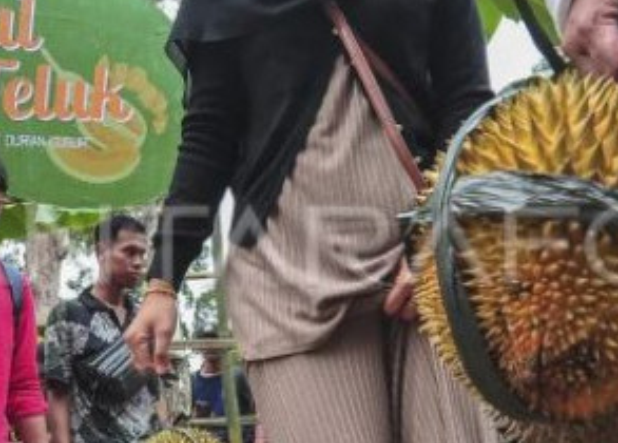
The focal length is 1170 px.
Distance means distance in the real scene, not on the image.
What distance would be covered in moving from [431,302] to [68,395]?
3.92m

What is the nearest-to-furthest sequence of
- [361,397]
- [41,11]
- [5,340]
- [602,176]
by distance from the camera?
[602,176] → [361,397] → [5,340] → [41,11]

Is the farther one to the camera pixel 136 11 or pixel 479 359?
pixel 136 11

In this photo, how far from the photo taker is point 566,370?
3.34 ft

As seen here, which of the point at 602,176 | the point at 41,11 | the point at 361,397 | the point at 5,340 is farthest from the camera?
the point at 41,11

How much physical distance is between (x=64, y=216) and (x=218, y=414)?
2.31 m

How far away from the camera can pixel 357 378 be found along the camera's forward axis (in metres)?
2.04

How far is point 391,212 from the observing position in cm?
214

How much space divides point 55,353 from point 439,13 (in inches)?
118

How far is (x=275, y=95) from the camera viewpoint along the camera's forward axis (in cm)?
223

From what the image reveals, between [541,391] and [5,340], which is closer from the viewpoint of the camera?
[541,391]

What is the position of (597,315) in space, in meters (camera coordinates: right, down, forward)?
(0.25, 0.08, 0.98)

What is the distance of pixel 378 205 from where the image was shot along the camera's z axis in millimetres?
2140

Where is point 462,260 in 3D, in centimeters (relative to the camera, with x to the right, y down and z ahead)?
(14, 3, 103)

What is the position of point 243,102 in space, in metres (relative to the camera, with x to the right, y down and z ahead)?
(-0.13, -0.24, 2.35)

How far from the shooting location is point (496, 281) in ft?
3.34

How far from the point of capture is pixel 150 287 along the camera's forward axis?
240cm

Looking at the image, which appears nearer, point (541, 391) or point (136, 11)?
point (541, 391)

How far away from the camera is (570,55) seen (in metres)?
1.31

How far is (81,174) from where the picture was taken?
585 cm

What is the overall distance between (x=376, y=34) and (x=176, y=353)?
374 centimetres

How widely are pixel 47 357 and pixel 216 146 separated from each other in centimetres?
274

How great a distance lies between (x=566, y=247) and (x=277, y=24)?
1.34 metres
